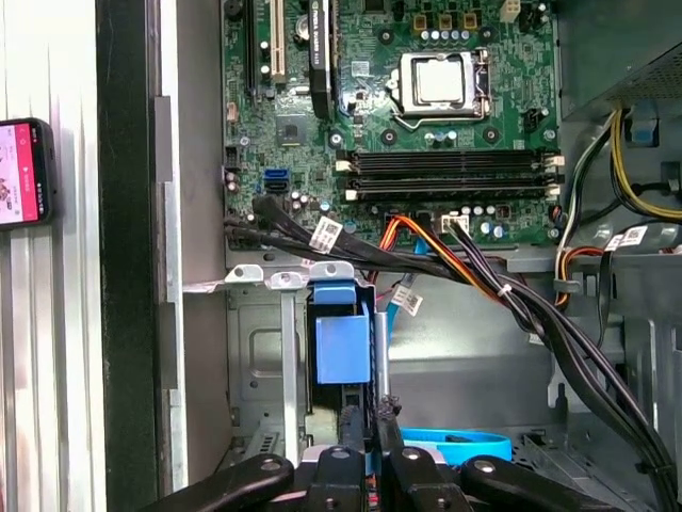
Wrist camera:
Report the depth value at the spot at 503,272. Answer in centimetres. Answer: Around 32 centimeters.
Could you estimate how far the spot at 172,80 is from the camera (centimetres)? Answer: Around 16 centimeters.
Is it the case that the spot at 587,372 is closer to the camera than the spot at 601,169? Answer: Yes.
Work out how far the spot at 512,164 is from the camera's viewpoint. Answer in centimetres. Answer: Around 30 centimeters.
